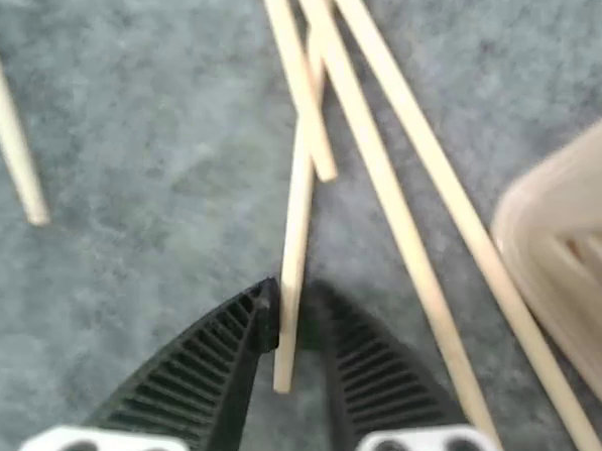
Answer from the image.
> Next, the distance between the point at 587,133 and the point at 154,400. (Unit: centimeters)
12.5
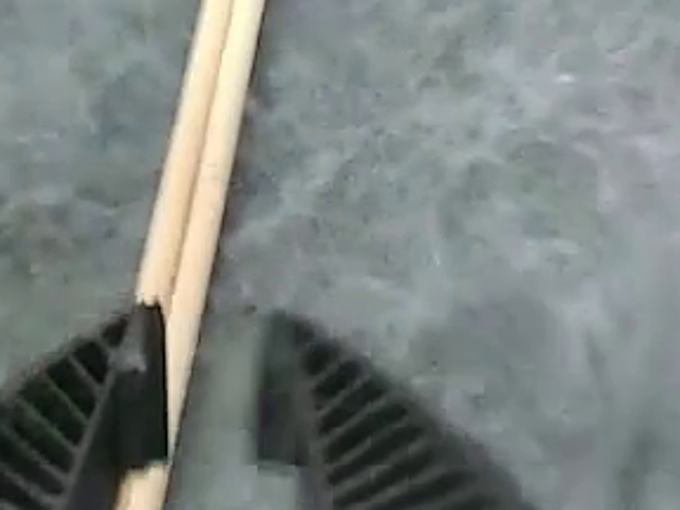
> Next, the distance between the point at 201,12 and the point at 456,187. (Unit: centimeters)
5.6
